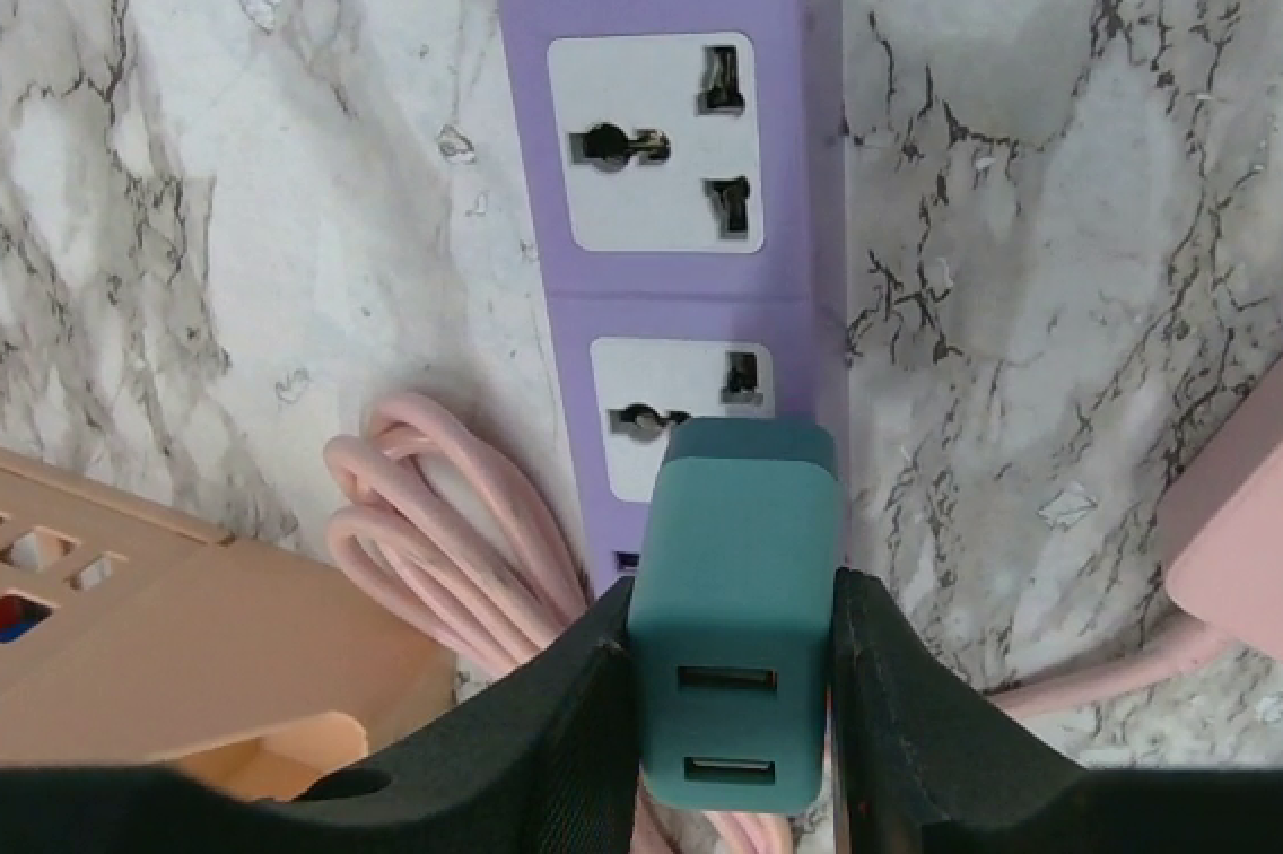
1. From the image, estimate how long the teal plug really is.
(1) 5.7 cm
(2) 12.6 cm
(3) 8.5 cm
(1) 5.7 cm
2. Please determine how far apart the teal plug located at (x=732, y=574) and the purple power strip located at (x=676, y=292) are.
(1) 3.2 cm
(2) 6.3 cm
(2) 6.3 cm
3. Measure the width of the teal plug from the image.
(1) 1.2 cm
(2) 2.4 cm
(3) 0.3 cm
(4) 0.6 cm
(2) 2.4 cm
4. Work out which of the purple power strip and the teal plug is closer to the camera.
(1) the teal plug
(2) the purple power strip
(1) the teal plug
